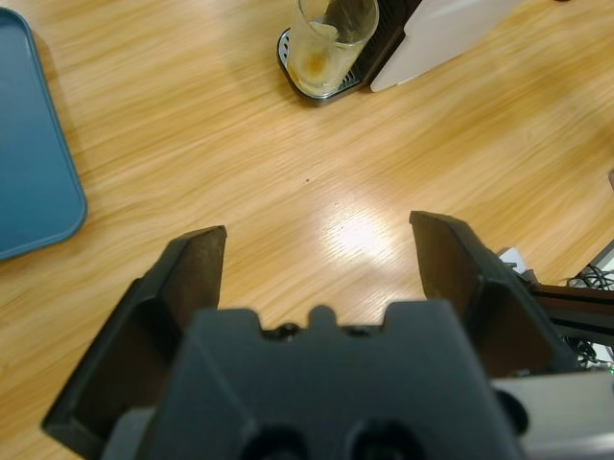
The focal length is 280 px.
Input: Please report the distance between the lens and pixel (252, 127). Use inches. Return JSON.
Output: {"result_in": 12.6}
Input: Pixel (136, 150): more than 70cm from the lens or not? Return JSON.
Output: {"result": false}
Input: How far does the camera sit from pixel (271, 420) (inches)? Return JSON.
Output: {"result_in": 1.6}
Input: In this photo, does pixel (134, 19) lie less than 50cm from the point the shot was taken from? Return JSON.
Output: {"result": true}
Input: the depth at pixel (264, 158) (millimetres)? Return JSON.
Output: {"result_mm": 321}
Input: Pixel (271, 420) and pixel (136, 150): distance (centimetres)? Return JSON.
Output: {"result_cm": 32.6}
